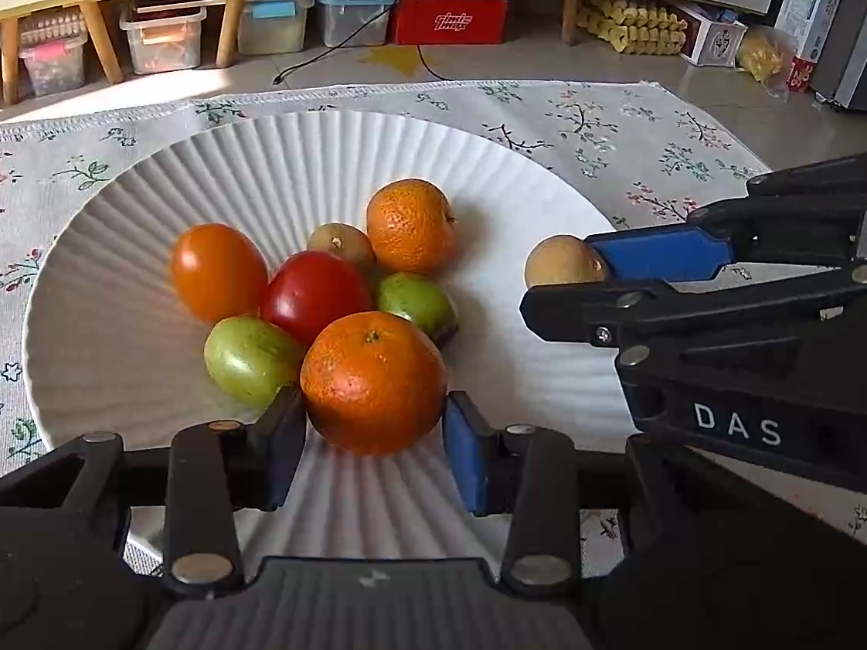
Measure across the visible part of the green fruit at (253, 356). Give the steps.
Physical size ≈ 2.5 cm
Edge pixels: (231, 396), (272, 325)
Size in the image = √((272 - 231)² + (396 - 325)²) = 82 px
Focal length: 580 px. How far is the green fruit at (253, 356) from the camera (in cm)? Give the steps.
Distance from the camera = focal length × physical size / size in the image = 580 × 2.5 / 82 = 17.7 cm
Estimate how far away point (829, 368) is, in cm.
7.3
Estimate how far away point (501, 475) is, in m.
0.10
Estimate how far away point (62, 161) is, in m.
0.28
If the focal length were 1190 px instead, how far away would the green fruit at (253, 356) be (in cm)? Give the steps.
Distance from the camera = focal length × physical size / size in the image = 1190 × 2.5 / 82 = 36.3 cm
